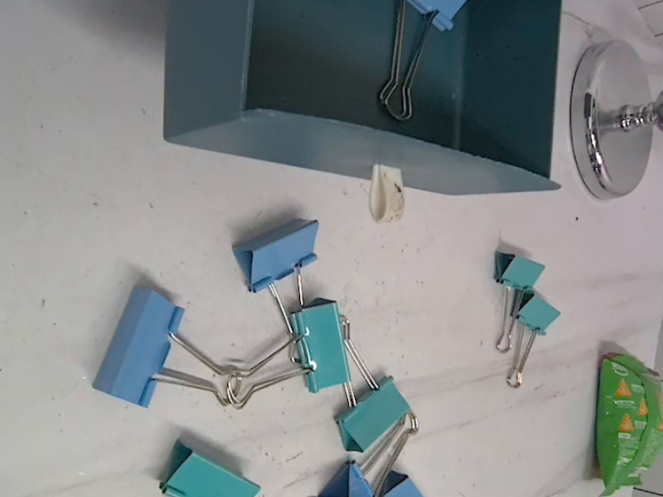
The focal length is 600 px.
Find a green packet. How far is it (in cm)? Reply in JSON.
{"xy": [627, 418], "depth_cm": 63.8}
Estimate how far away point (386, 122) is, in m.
0.303
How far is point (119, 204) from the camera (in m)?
0.295
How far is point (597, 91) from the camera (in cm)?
59.6
